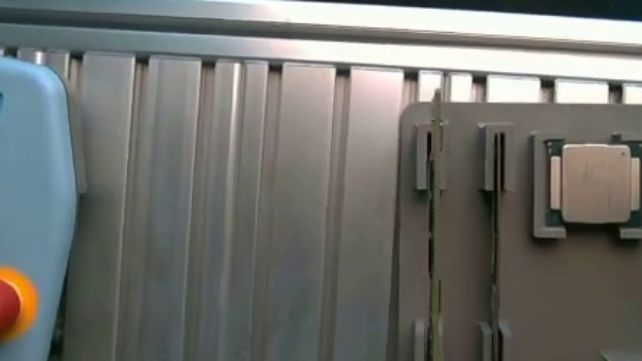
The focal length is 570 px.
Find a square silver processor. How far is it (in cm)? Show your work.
Pixel: (596, 182)
Edge pixels: (597, 145), (597, 223)
Span in the image = 223 - 145 = 78 px
True span ≈ 4.2 cm
Depth = focal length × true span / span in the image = 570 × 4.2 / 78 = 30.7 cm
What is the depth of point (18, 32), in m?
0.33
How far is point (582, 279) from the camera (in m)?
0.32
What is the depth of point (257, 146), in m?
0.33
